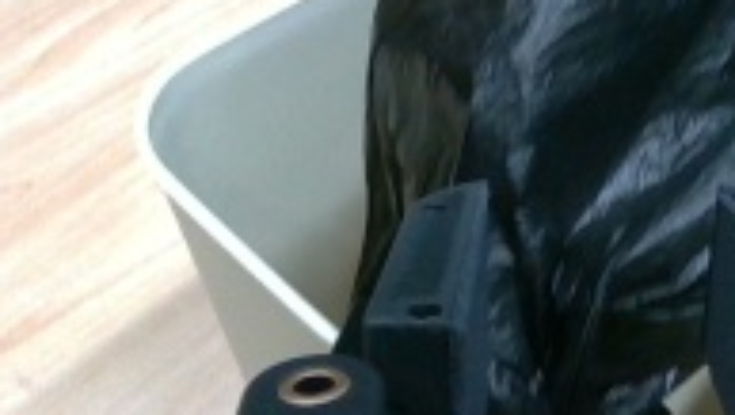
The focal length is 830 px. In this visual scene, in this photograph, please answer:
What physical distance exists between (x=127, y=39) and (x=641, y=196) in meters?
0.314

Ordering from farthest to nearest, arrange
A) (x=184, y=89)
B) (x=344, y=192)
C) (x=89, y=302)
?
(x=89, y=302) → (x=344, y=192) → (x=184, y=89)

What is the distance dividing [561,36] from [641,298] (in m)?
0.055

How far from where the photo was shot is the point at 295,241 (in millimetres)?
238

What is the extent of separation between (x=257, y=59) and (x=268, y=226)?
51 millimetres

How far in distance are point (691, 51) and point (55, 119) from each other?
0.292 metres

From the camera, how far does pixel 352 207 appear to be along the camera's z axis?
25.2cm

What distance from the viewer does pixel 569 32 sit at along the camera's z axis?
16.1 cm

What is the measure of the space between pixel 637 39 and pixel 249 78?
0.086m

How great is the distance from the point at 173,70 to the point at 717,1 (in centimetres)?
11.0

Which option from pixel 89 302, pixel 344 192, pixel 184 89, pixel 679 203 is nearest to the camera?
pixel 679 203

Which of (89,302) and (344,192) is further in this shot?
(89,302)

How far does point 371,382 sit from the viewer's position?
0.072 metres

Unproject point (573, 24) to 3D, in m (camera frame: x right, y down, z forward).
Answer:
(0.041, -0.037, 0.161)

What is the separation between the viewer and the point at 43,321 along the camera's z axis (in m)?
0.311

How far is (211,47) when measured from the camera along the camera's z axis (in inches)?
7.17

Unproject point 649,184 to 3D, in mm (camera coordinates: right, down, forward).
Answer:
(52, -4, 148)

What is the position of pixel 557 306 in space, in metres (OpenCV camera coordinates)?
(0.035, 0.018, 0.146)

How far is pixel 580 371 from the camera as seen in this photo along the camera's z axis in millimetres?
144

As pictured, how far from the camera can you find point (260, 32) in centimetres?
18.9

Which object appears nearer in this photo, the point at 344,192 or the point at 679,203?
the point at 679,203

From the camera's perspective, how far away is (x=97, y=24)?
417 mm
